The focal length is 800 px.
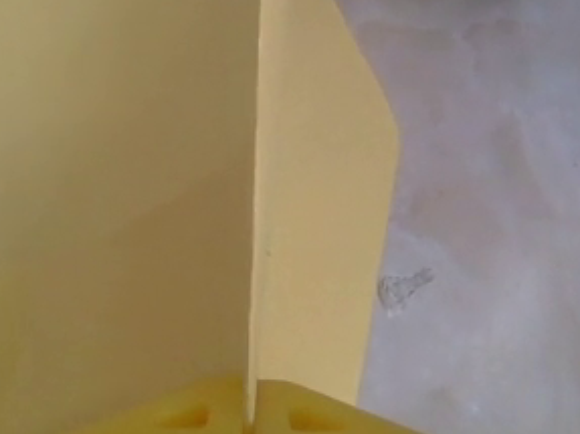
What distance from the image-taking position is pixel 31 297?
0.115 m

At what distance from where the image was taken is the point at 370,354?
0.144m

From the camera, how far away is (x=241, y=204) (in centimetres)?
13.5

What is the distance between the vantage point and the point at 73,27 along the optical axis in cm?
12.7

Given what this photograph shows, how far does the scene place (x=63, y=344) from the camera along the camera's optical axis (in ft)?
0.379

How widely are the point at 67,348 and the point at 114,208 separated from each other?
22 millimetres

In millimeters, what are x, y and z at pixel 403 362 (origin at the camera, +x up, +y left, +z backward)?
(-26, -20, -147)

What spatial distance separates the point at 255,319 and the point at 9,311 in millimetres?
39

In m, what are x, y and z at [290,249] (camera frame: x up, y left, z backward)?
(-0.005, 0.000, -0.140)

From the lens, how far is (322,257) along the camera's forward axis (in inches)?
5.62

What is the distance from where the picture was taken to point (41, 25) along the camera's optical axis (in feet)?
0.409

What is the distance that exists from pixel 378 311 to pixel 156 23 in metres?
0.065

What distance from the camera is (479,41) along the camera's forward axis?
0.181m

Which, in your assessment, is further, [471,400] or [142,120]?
[471,400]

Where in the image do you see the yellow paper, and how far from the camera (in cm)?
(77, 37), 12.8 cm

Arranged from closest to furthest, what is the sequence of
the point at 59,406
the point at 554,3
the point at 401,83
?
1. the point at 59,406
2. the point at 401,83
3. the point at 554,3

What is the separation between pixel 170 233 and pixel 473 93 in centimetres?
8.2
